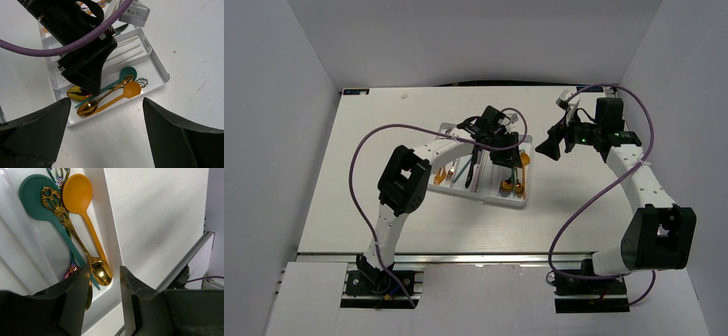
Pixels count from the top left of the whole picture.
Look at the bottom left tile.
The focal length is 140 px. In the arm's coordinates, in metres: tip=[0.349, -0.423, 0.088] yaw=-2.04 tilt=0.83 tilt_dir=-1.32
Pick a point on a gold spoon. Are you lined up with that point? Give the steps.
Gold spoon: at (75, 236)
Where the gripper would land if lowered straight down: (80, 254)
Gap right in the image: about -0.004 m
Gap up in the image: about 0.025 m
Image right, in the arm's axes = (cos(yaw), sin(yaw)) = (cos(-2.04), sin(-2.04)) = (-0.452, -0.892)
Image up, in the arm's axes = (-sin(yaw), cos(yaw)) = (0.892, -0.452)
Move = gap right * image right + gap up * image up = -0.004 * (-0.452, -0.892) + 0.025 * (0.892, -0.452) = (0.024, -0.008) m
New position = tip + move = (0.349, -0.423) + (0.024, -0.008) = (0.373, -0.431) m
Distance to move = sqrt(0.024^2 + (-0.008)^2) = 0.025 m
Lined up (within 0.02 m)? 0.025 >= 0.02, so no
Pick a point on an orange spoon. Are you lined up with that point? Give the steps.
Orange spoon: at (89, 227)
Where the gripper would land if lowered straight down: (80, 254)
Gap right in the image: about 0.017 m
Gap up in the image: about 0.035 m
Image right, in the arm's axes = (cos(yaw), sin(yaw)) = (cos(-2.04), sin(-2.04)) = (-0.452, -0.892)
Image up, in the arm's axes = (-sin(yaw), cos(yaw)) = (0.892, -0.452)
Move = gap right * image right + gap up * image up = 0.017 * (-0.452, -0.892) + 0.035 * (0.892, -0.452) = (0.024, -0.031) m
New position = tip + move = (0.349, -0.423) + (0.024, -0.031) = (0.373, -0.454) m
Distance to move = sqrt(0.024^2 + (-0.031)^2) = 0.039 m
Lined up (within 0.02 m)? 0.039 >= 0.02, so no
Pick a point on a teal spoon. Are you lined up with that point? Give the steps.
Teal spoon: at (35, 199)
Where the gripper would land if lowered straight down: (80, 254)
Gap right in the image: about -0.045 m
Gap up in the image: about 0.070 m
Image right, in the arm's axes = (cos(yaw), sin(yaw)) = (cos(-2.04), sin(-2.04)) = (-0.452, -0.892)
Image up, in the arm's axes = (-sin(yaw), cos(yaw)) = (0.892, -0.452)
Move = gap right * image right + gap up * image up = -0.045 * (-0.452, -0.892) + 0.070 * (0.892, -0.452) = (0.083, 0.009) m
New position = tip + move = (0.349, -0.423) + (0.083, 0.009) = (0.432, -0.414) m
Distance to move = sqrt(0.083^2 + 0.009^2) = 0.083 m
Lined up (within 0.02 m)? 0.083 >= 0.02, so no
